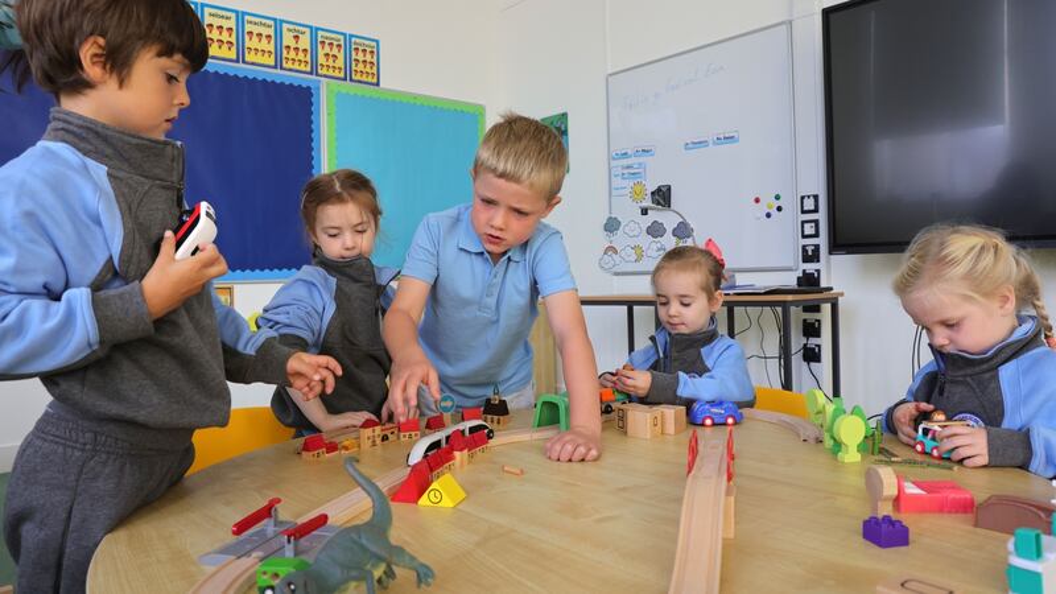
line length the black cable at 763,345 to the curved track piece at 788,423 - 2.13 meters
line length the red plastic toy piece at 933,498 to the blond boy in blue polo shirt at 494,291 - 0.97 meters
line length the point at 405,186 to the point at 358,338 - 2.49 meters
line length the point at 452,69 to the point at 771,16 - 1.71 meters
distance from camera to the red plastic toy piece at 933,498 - 1.15 meters
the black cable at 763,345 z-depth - 3.70 meters
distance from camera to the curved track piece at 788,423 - 1.62 meters
